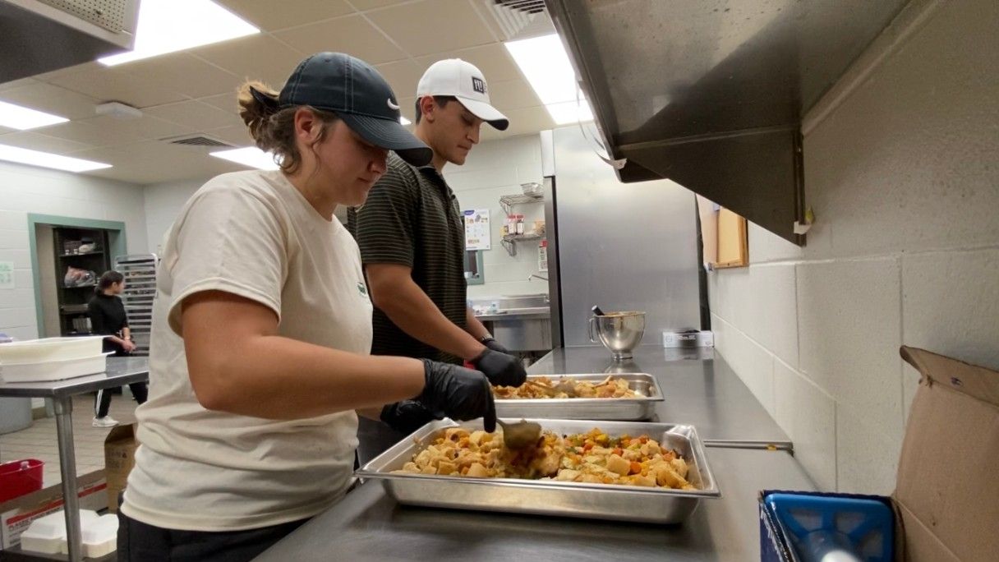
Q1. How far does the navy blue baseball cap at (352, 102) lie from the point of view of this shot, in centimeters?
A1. 94.0

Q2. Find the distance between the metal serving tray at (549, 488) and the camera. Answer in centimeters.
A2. 79.8

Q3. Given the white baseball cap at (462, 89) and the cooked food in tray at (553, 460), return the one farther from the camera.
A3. white baseball cap

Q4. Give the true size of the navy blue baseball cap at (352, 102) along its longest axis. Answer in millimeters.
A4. 242

